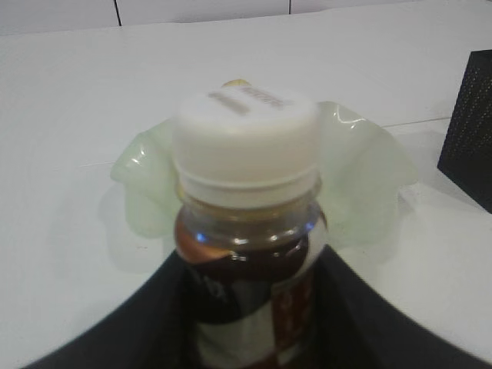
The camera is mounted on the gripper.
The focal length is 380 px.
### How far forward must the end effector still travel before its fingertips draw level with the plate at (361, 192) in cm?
16.9

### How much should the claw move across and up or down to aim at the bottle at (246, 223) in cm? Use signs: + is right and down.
[-0.2, -2.9]

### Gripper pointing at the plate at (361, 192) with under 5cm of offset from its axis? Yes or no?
no

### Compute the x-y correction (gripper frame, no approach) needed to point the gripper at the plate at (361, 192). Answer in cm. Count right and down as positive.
[8.7, 4.8]

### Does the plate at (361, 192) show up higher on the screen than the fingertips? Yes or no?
yes

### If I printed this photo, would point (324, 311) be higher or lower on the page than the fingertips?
lower

